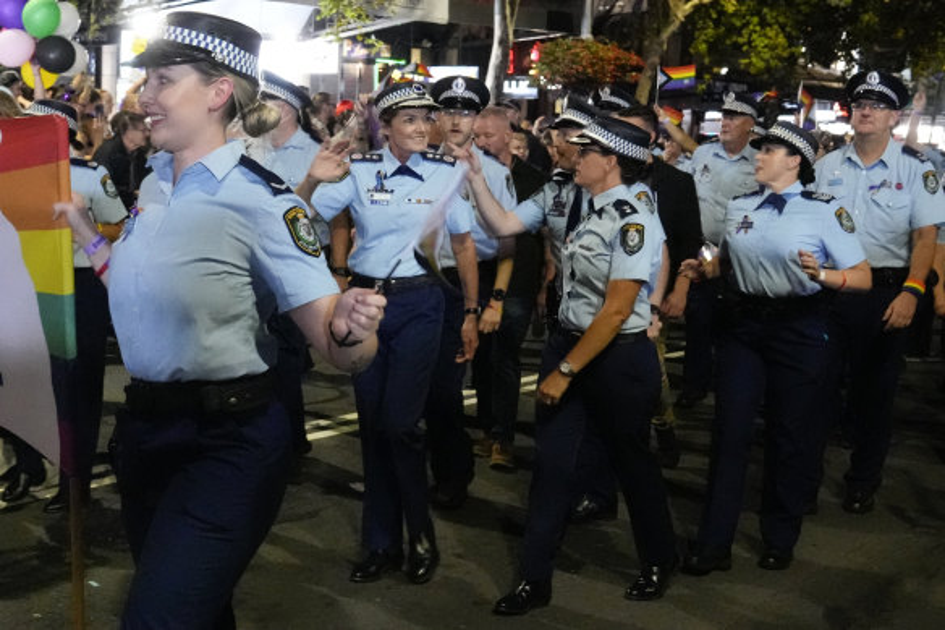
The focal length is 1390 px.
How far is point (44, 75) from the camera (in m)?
13.320
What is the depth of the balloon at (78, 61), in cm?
1355.5
